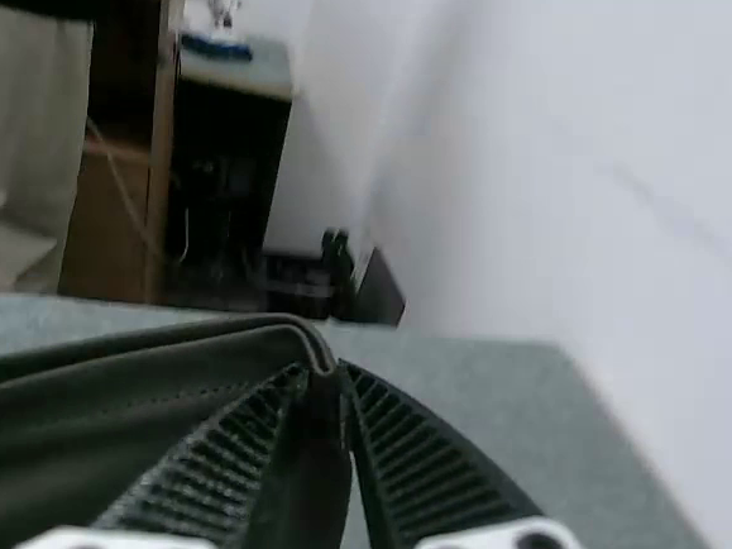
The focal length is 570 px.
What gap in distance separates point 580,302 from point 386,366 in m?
0.280

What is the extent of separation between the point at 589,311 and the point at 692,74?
0.283 meters

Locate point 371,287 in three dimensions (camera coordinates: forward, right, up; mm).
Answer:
(1344, 12, -31)

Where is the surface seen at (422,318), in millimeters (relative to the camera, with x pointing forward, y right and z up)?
(1115, 110, -85)

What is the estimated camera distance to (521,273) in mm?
836

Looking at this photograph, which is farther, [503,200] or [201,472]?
[503,200]

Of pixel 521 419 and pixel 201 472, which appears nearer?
pixel 201 472

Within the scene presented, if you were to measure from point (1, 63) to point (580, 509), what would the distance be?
79.2cm

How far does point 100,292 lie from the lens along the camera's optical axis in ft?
3.783

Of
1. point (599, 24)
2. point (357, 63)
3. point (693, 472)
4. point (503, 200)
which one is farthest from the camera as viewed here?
point (357, 63)

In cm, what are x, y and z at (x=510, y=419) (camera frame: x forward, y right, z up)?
(58.8, 14.7, -14.7)

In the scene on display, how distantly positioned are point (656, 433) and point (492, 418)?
0.592 feet

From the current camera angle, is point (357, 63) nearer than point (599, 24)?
No

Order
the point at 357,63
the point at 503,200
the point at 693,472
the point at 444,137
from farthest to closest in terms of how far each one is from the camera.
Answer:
the point at 357,63
the point at 444,137
the point at 503,200
the point at 693,472

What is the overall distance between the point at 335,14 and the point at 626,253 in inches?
35.31

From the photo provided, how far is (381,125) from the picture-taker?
1345 mm

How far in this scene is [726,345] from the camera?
544 millimetres

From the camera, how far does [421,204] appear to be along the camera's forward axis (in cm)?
114.8

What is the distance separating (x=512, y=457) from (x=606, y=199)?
1.101 ft

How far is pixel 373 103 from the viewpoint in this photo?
4.339ft

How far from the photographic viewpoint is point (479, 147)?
0.964 meters

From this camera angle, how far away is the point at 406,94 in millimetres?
1237

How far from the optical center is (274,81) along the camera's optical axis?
1.217 meters
